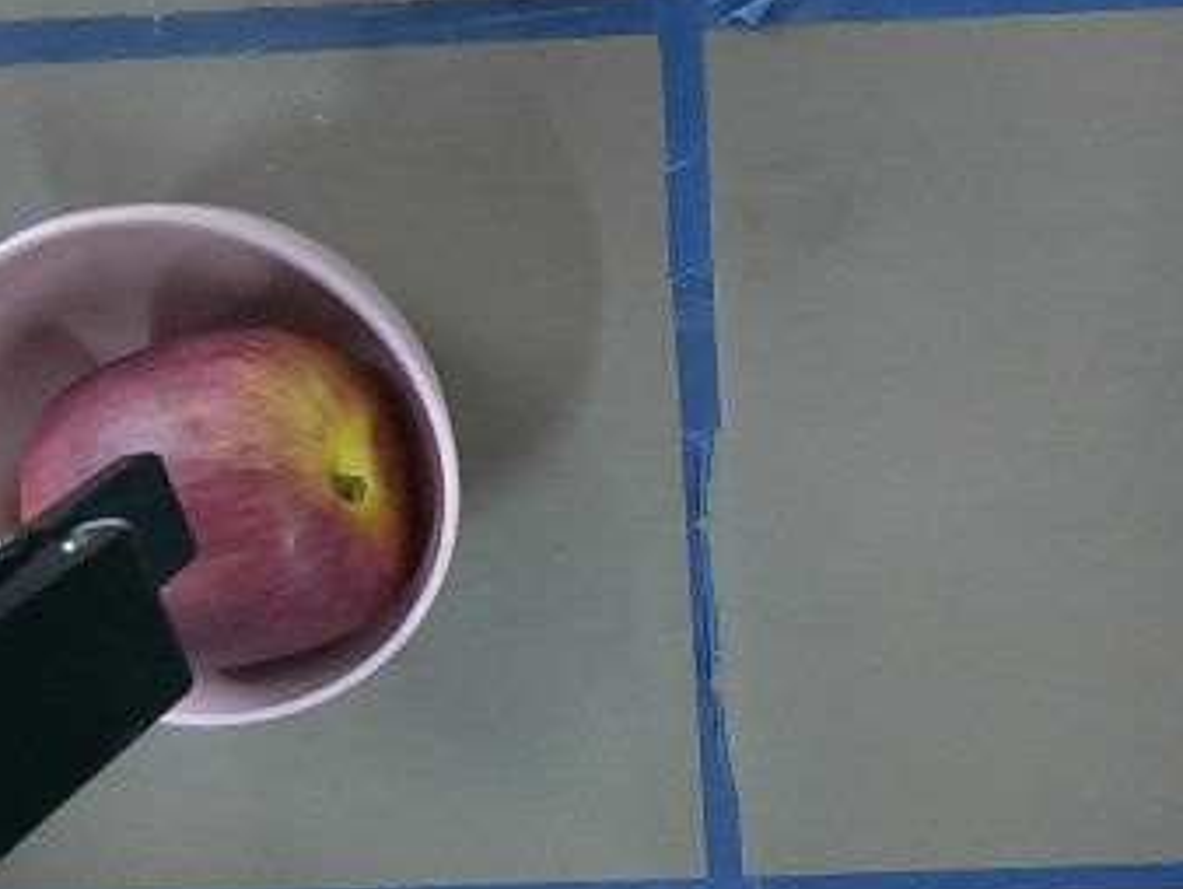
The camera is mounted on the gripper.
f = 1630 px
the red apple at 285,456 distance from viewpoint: 13.6 inches
